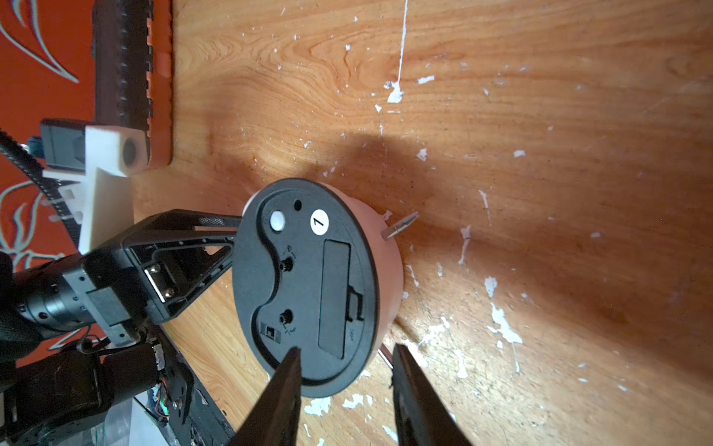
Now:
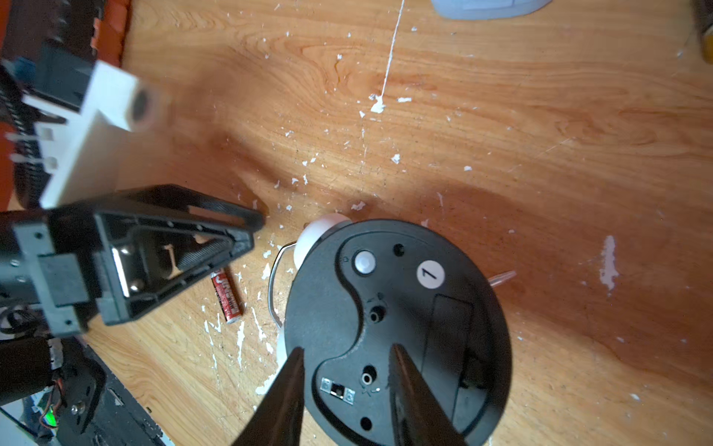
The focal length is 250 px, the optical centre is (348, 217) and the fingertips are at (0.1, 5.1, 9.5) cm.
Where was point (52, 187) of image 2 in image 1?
[83, 234]
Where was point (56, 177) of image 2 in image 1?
[83, 226]
